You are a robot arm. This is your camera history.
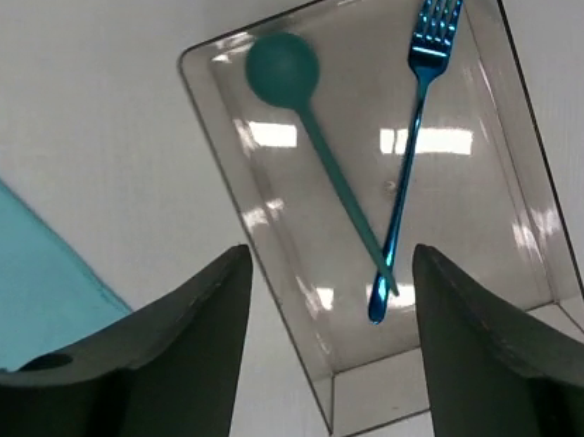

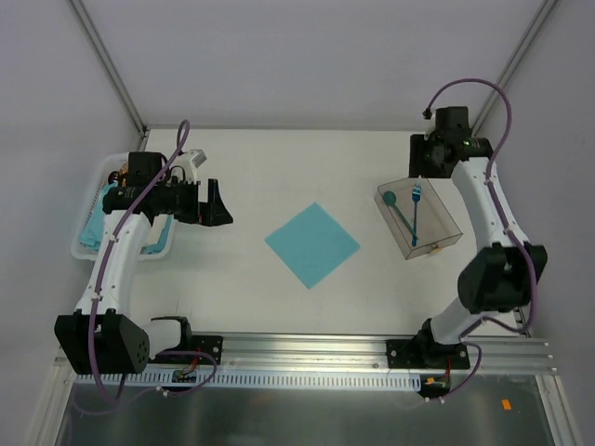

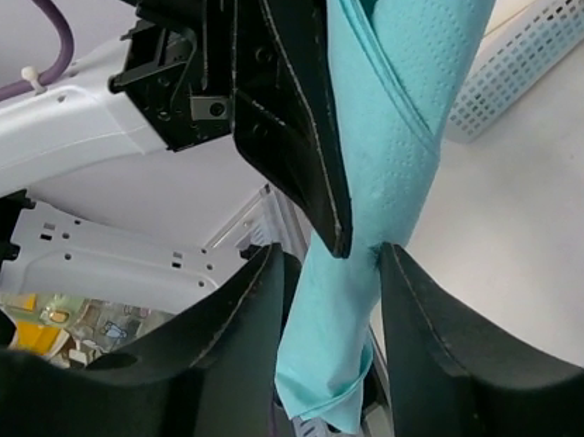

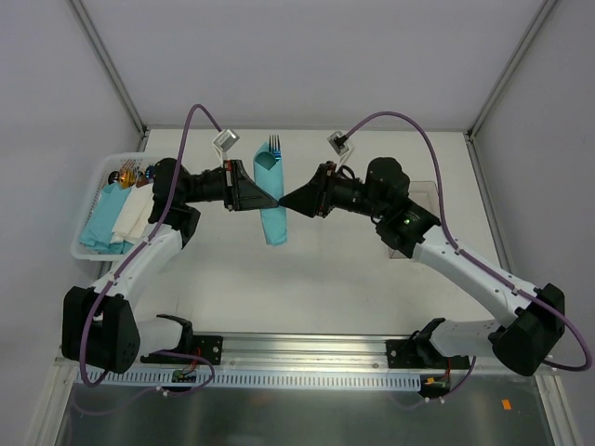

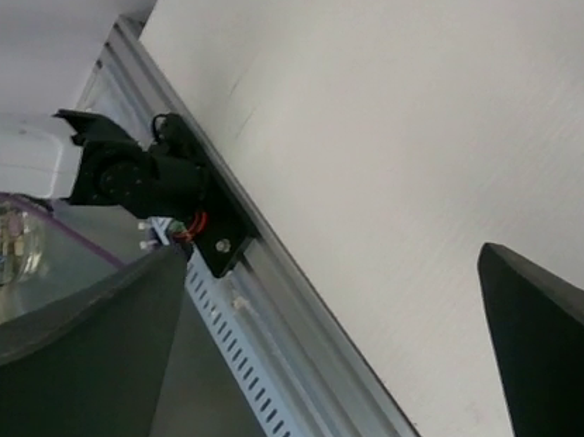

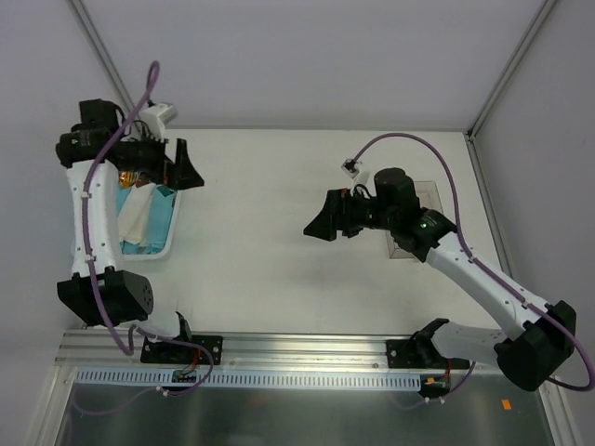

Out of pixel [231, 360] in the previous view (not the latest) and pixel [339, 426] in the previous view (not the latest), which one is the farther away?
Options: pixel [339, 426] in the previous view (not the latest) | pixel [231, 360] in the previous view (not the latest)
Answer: pixel [231, 360] in the previous view (not the latest)
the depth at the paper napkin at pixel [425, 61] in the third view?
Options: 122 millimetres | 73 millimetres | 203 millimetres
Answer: 122 millimetres
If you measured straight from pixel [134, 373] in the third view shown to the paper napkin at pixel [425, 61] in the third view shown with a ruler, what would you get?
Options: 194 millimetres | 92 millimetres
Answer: 92 millimetres
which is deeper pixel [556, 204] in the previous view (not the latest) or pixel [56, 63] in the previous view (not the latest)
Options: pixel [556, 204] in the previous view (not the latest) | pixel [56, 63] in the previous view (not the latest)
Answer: pixel [56, 63] in the previous view (not the latest)
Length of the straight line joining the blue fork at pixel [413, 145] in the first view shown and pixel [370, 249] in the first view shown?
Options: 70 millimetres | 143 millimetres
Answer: 70 millimetres
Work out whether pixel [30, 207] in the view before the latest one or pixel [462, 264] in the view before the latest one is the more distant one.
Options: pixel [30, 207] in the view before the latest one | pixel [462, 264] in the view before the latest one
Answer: pixel [30, 207] in the view before the latest one
